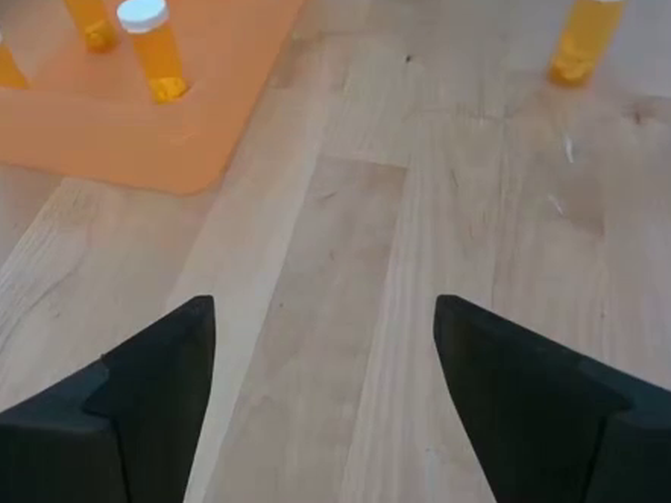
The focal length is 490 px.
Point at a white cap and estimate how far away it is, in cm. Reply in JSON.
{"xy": [143, 11], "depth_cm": 25.5}
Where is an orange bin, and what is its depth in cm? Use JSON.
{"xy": [85, 128], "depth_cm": 22.8}
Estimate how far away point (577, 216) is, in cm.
23.0
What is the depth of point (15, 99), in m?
0.223
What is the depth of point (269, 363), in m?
0.204
